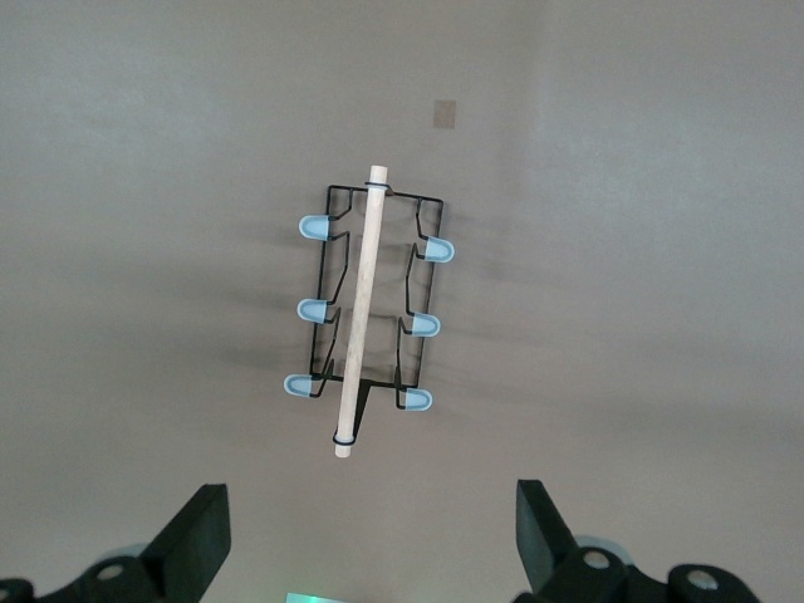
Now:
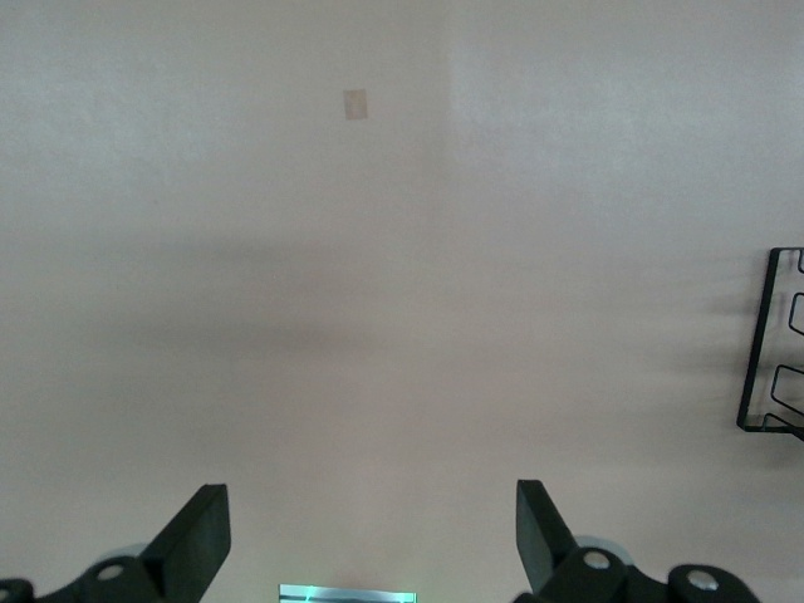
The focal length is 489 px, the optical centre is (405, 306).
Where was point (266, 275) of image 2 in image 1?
[329, 268]
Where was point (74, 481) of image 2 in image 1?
[89, 459]
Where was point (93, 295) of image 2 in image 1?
[148, 267]
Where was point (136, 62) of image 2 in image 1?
[236, 44]
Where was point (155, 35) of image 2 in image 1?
[260, 22]
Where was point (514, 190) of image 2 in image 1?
[583, 215]
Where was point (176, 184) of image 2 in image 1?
[254, 166]
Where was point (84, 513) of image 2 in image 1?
[93, 494]
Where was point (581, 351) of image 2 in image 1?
[626, 380]
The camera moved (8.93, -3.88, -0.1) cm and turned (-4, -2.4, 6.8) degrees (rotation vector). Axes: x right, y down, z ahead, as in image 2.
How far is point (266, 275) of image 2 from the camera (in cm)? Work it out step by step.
Match in image 1: (329, 268)
Lens distortion: small
With the camera's turn undone = (329, 268) rotated by (4, 2.4, -6.8) degrees = (343, 242)
Disparity in x = 343 - 266 = 77 px
Pixels from centre = 343 - 405 = -62 px
Depth = (focal length * move right - pixels from centre * move ahead) / disparity = (489 * 8.93 - (-62) * (-0.1)) / 77 = (4366.77 - 6.2) / 77 = 4360.57 / 77 = 56.6 cm
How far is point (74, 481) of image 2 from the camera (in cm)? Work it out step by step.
Match in image 1: (89, 459)
Lens distortion: small
With the camera's turn undone = (89, 459) rotated by (4, 2.4, -6.8) degrees = (141, 452)
Disparity in x = 141 - 74 = 67 px
Pixels from centre = 141 - 405 = -264 px
Depth = (focal length * move right - pixels from centre * move ahead) / disparity = (489 * 8.93 - (-264) * (-0.1)) / 67 = (4366.77 - 26.4) / 67 = 4340.37 / 67 = 64.8 cm
